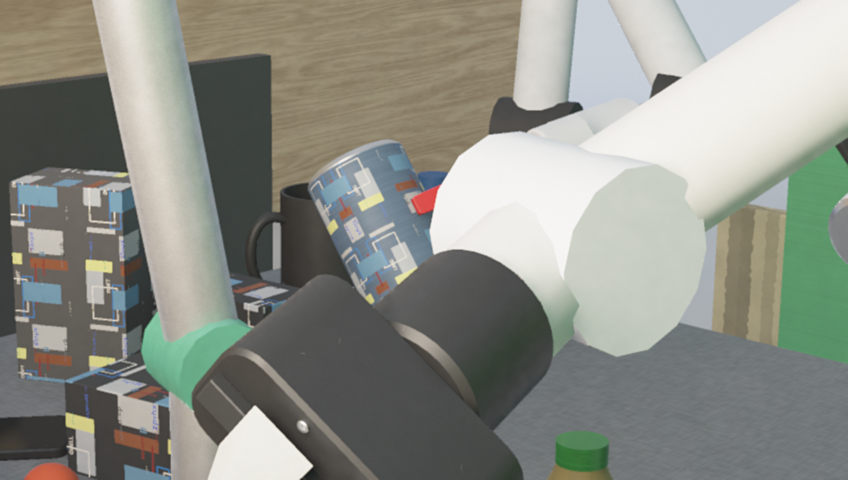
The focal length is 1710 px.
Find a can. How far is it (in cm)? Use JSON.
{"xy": [374, 215], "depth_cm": 117.3}
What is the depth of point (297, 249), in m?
1.541
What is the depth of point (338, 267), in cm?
153.9
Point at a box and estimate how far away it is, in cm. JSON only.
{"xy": [77, 272], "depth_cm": 135.4}
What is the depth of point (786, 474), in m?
1.211
